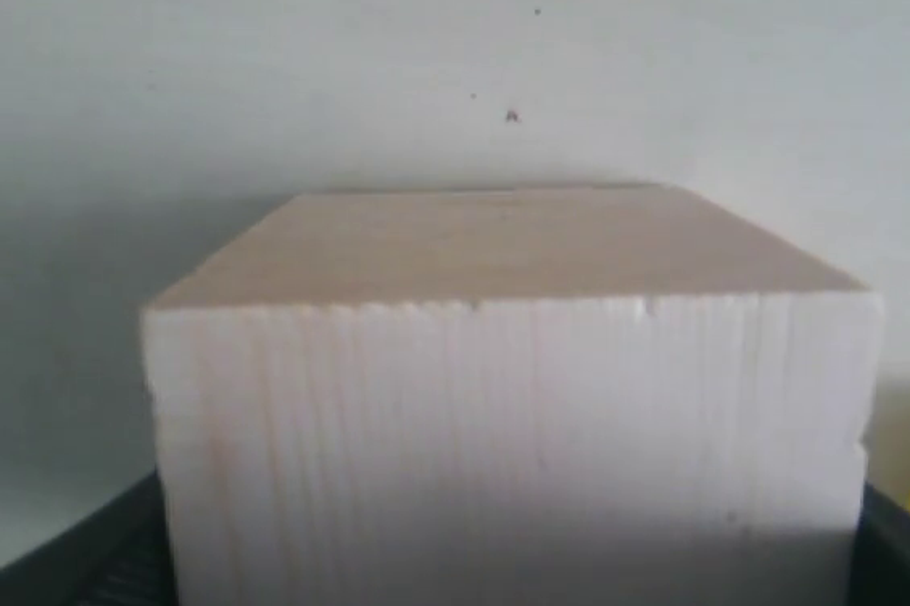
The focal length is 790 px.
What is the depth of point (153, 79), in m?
0.15
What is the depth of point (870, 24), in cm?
15.2
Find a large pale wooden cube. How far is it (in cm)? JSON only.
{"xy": [512, 450], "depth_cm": 7.8}
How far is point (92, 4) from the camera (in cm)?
14.3
